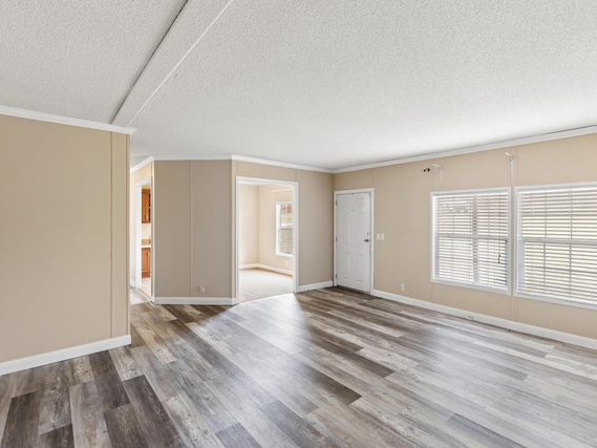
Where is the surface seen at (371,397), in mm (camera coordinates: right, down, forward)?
(599, 1406, 2497)

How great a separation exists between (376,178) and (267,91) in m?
3.67

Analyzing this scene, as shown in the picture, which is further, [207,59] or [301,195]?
[301,195]

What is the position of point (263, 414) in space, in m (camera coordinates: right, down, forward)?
(-0.25, 1.41, 2.28)

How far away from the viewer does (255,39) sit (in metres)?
1.82

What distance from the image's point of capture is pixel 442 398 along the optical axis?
2476mm

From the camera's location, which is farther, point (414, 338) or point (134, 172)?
point (134, 172)

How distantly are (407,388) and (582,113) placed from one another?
10.4 feet

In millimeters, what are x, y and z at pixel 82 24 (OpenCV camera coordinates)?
(-1183, -1093, 1710)

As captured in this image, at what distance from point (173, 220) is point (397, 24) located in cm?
446

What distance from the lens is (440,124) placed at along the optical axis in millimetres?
3397

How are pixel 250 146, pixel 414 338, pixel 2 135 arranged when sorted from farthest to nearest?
pixel 250 146, pixel 414 338, pixel 2 135

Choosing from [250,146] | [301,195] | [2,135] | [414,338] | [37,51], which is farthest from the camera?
[301,195]

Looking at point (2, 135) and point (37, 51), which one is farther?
point (2, 135)

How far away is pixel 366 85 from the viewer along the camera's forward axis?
242 cm

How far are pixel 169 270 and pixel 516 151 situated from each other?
541cm

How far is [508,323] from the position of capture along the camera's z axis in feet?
13.3

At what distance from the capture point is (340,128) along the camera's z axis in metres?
3.60

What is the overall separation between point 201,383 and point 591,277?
433 cm

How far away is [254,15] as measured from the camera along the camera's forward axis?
5.28 feet

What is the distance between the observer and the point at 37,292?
121 inches

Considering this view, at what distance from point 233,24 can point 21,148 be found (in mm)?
2695

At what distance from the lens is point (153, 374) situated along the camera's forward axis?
9.54ft
